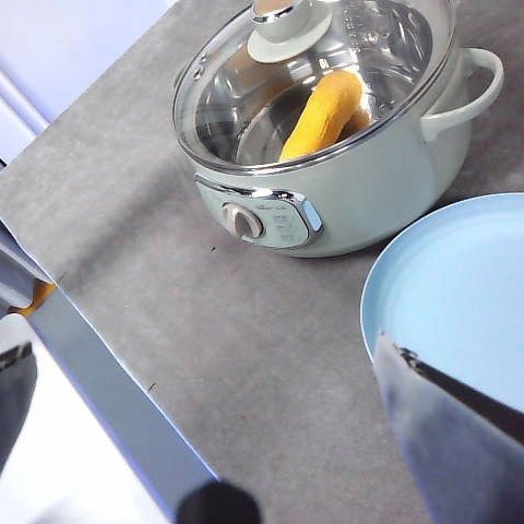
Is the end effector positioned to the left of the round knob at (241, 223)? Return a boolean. True
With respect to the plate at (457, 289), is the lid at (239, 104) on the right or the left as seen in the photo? Left
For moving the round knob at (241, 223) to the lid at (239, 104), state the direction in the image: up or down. Up
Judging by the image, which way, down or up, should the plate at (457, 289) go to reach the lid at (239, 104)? Up
